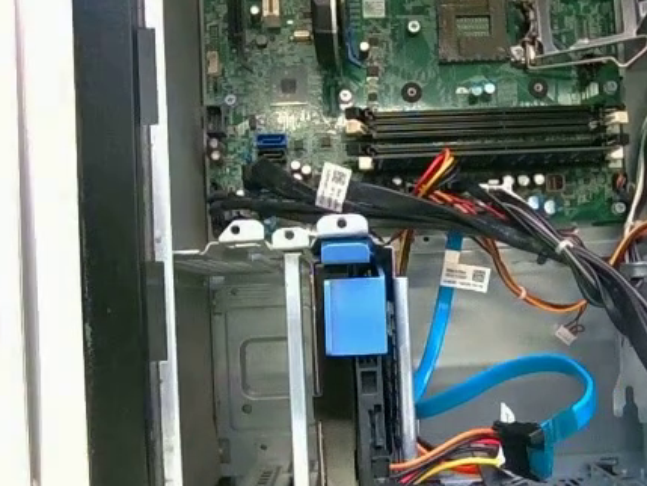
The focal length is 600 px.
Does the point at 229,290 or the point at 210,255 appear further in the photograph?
the point at 229,290

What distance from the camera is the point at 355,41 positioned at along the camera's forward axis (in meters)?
0.36

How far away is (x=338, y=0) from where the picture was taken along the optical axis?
0.954 ft

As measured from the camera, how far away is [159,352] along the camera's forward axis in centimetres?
19.3

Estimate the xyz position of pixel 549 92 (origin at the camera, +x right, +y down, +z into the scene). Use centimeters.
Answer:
(13.4, -8.9, 35.0)

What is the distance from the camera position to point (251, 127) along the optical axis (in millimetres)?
354

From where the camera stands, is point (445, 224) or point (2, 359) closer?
point (445, 224)

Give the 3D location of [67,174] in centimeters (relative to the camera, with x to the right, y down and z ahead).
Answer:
(-15.4, -4.1, 37.6)

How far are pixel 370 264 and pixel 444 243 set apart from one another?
0.15m

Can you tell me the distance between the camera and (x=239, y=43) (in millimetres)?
359

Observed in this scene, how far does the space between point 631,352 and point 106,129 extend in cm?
26.1

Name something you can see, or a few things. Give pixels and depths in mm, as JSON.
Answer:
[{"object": "slot walls", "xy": [243, 364], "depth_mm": 356}]

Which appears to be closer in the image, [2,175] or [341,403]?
[341,403]

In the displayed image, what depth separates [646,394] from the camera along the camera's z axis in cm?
29.0

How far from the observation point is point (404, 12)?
1.176ft

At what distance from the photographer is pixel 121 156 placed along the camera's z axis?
0.634 feet

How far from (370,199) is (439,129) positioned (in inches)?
3.59

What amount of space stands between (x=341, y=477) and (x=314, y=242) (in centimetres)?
8.2
